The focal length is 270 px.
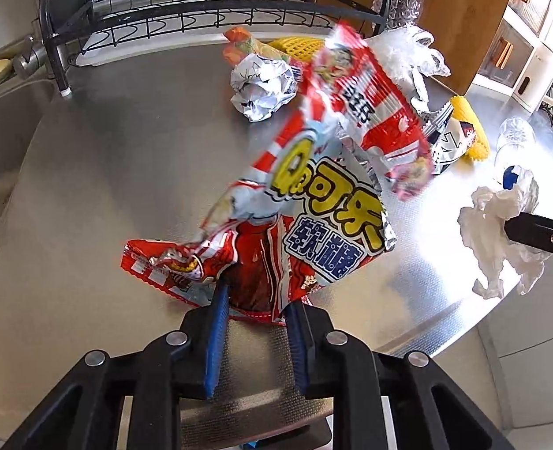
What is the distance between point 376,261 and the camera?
0.521ft

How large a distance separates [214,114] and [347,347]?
201 millimetres

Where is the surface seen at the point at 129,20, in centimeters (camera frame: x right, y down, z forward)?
(-13.6, -19.5, 17.5)

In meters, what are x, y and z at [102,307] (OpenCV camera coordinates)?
(-0.093, 0.045, 0.119)

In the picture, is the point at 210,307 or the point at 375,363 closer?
the point at 375,363

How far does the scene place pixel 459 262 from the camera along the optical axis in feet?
0.549

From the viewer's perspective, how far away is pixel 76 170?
16.2 centimetres

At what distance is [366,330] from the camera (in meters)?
0.135

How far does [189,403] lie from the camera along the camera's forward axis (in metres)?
0.103

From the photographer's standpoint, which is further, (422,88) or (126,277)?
(422,88)

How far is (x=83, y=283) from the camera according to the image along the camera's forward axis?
0.123m

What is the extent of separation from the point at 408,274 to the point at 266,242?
0.339 feet

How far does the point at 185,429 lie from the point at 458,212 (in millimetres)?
243

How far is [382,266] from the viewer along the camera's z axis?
15.7 centimetres

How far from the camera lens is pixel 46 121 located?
189 mm

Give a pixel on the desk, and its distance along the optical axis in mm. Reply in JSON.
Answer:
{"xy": [102, 199], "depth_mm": 153}

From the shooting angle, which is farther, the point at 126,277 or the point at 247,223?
the point at 126,277

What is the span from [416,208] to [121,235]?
0.204 m
